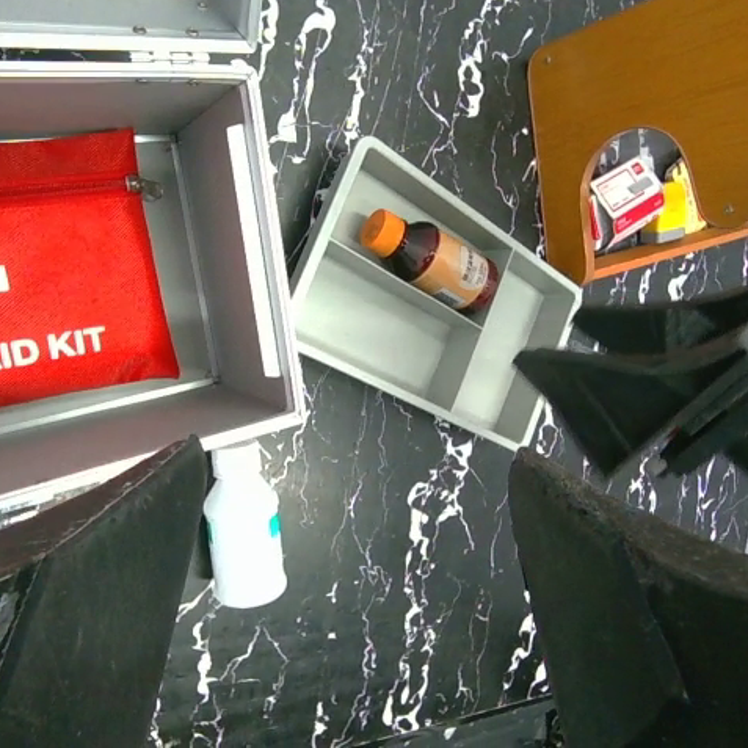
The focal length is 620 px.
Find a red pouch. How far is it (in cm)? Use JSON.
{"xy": [14, 286], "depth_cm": 29.0}
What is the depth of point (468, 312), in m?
0.45
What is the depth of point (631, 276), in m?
0.58
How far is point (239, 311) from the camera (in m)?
0.32
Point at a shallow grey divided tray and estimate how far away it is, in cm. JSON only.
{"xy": [366, 323], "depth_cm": 43.8}
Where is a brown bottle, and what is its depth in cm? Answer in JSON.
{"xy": [446, 268], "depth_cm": 41.4}
